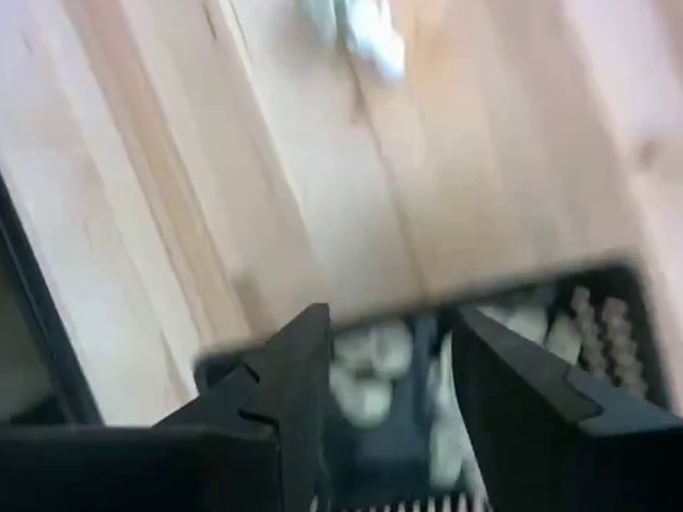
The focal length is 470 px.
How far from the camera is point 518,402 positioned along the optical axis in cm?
7.3

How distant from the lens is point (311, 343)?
84 mm

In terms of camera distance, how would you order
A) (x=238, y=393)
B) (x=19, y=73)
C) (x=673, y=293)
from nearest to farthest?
(x=238, y=393) → (x=673, y=293) → (x=19, y=73)

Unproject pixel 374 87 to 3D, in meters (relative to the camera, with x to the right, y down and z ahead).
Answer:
(0.015, -0.073, 0.205)

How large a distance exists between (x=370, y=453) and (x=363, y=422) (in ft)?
0.05

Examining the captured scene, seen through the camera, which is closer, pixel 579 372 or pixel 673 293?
pixel 579 372

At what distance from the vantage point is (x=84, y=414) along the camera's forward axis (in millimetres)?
256

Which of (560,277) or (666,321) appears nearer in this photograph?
(560,277)

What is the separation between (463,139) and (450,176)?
1.6 centimetres

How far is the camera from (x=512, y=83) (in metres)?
0.19

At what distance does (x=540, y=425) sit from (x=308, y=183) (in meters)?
0.17

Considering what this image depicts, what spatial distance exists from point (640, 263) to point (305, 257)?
143 mm

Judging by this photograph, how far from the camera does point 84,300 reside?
25.1 centimetres

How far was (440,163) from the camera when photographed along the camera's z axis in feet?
0.67

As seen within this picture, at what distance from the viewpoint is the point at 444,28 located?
7.69 inches

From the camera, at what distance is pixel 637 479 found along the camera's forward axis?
0.05 meters

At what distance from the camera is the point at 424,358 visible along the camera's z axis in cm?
20.0

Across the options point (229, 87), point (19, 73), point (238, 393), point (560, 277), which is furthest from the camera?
point (19, 73)

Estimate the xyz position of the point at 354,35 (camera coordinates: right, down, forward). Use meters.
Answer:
(0.006, -0.093, 0.198)

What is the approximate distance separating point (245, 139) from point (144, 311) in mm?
102

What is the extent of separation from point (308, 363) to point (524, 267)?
149 millimetres

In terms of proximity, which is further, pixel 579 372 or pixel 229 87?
pixel 229 87

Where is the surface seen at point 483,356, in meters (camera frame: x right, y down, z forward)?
(0.026, 0.018, 0.085)
